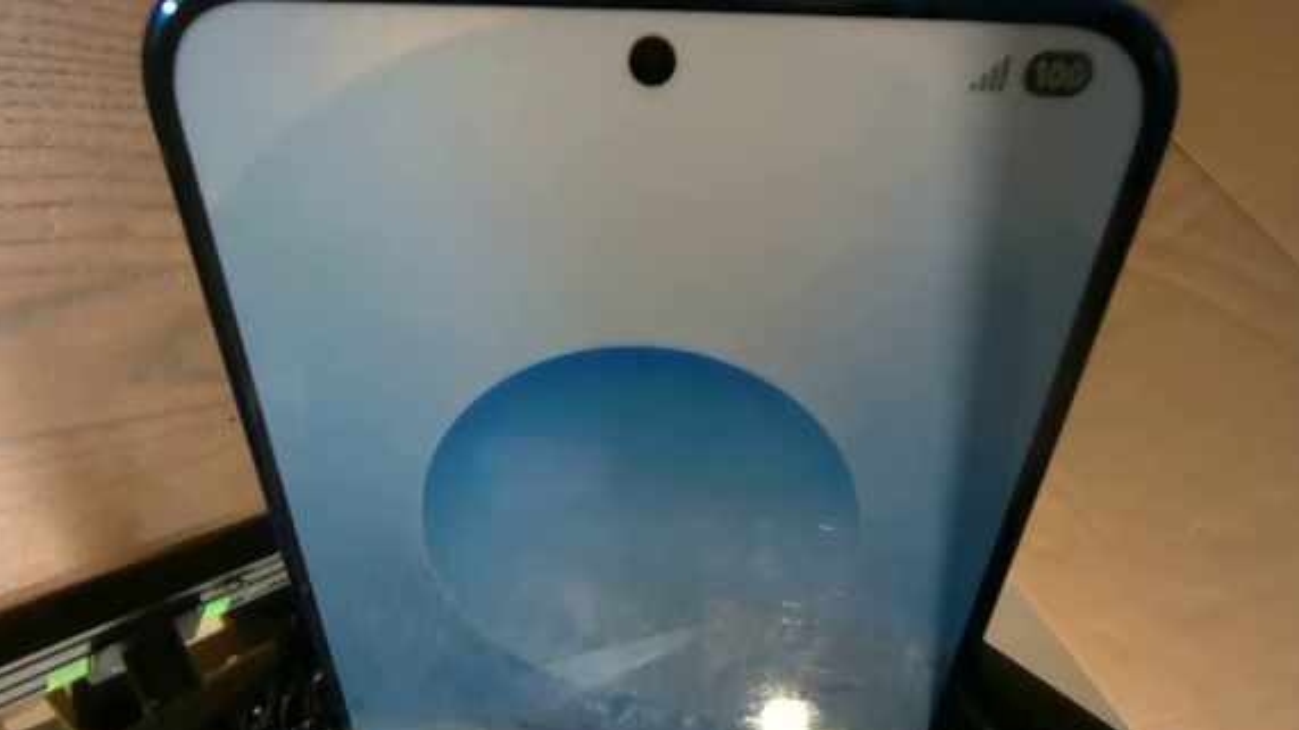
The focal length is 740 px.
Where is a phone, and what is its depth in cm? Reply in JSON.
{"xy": [660, 262], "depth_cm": 6.5}
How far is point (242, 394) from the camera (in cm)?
7.1
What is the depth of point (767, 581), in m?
0.08
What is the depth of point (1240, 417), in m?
0.70
